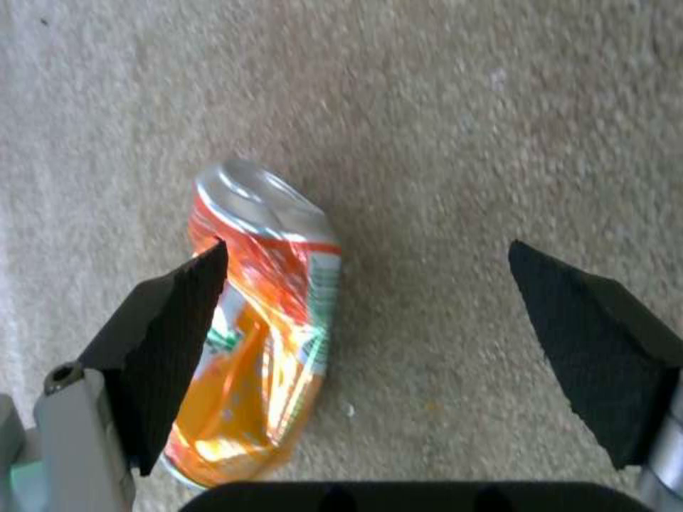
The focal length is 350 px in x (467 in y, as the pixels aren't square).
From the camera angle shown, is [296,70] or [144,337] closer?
[144,337]

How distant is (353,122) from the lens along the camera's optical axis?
0.459 feet

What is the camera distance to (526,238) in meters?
0.116

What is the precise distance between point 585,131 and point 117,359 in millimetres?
139

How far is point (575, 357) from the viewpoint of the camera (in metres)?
0.089

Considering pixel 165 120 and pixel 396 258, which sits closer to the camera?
pixel 396 258

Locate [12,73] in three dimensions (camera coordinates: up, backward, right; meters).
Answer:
(0.098, -0.243, -0.235)

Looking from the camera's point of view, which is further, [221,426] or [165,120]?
[165,120]

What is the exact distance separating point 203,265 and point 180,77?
109mm

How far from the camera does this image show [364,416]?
0.476ft

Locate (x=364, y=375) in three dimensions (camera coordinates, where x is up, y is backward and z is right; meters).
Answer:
(-0.038, -0.144, 0.010)

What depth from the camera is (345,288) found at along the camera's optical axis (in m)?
0.145

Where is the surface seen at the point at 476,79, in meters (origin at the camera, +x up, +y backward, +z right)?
(0.047, -0.120, 0.048)

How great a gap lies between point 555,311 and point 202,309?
10.5 cm

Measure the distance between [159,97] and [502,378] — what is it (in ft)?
0.643

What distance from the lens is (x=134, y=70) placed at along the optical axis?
0.191 meters

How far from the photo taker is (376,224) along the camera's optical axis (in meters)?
0.138

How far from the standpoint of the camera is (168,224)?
0.187 m

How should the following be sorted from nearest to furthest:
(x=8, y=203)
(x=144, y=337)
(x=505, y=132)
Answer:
(x=144, y=337), (x=505, y=132), (x=8, y=203)

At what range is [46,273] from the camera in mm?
240

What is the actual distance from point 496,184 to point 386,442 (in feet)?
0.289

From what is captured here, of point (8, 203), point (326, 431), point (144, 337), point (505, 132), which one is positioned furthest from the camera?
point (8, 203)

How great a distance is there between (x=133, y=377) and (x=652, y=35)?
15.6 centimetres
